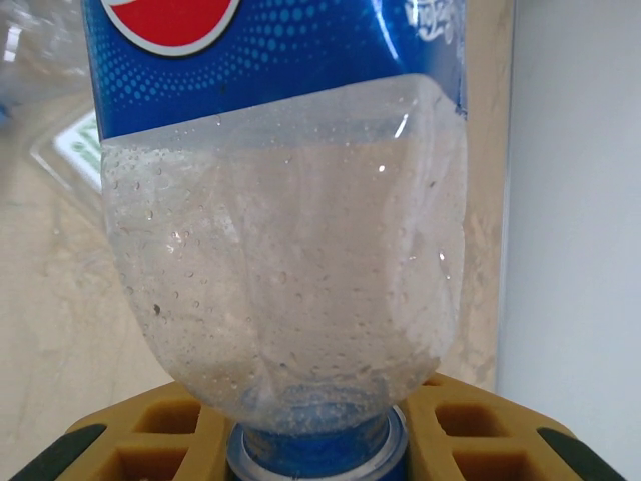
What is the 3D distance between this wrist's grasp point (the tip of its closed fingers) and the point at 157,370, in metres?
0.210

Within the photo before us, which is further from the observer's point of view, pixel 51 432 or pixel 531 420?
pixel 51 432

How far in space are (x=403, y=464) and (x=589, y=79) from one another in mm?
636

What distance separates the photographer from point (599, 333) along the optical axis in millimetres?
510

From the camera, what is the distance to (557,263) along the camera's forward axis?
55.1 centimetres

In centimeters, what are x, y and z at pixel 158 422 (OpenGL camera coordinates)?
(-2.6, -3.0, -6.4)

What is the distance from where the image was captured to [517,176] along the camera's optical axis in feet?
1.961

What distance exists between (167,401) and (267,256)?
0.119 ft

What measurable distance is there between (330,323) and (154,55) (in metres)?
0.040

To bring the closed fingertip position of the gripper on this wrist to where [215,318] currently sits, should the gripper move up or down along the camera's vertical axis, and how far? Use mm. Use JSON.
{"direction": "up", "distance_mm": 24}

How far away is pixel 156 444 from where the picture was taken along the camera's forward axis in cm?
5.7

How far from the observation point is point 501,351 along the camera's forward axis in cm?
60.9

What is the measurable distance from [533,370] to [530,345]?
0.036 m

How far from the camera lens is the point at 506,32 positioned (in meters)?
0.511

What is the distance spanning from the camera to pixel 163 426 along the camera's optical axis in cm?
6.5

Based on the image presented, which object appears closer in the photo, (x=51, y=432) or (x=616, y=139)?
(x=51, y=432)

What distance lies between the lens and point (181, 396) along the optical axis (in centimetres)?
6.6

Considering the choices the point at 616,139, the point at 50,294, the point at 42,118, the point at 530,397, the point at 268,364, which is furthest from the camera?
the point at 530,397

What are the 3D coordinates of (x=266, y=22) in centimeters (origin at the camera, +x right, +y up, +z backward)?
(-0.6, 2.3, -4.3)

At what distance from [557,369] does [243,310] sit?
63.2 centimetres

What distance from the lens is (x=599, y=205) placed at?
20.17 inches

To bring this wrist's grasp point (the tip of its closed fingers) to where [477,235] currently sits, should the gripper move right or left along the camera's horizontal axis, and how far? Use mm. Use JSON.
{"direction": "right", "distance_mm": 198}

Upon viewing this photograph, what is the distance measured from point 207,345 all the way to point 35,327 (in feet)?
0.748

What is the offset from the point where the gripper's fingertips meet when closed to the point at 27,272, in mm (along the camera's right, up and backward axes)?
(-163, 15, -125)

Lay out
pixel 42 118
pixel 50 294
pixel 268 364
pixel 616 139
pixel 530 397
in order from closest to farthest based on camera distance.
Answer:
1. pixel 268 364
2. pixel 42 118
3. pixel 50 294
4. pixel 616 139
5. pixel 530 397

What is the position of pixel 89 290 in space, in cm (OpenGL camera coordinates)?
(-13.8, -3.1, -23.7)

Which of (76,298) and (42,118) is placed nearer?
(42,118)
